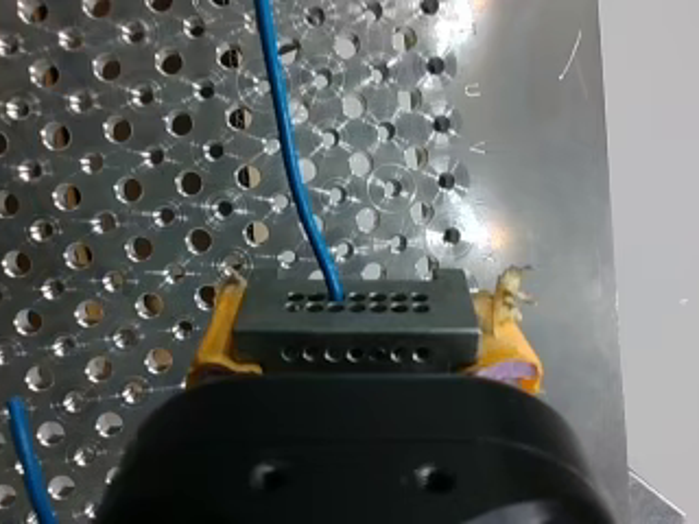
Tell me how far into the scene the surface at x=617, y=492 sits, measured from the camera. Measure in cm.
26.0 centimetres.
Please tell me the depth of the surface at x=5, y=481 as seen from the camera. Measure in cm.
23.0 centimetres.
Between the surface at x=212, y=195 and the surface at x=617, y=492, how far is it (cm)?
19.5 centimetres.
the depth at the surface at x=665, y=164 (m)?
0.249 metres.
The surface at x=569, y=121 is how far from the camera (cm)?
24.2 centimetres.
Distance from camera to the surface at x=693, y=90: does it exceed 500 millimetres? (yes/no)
No.
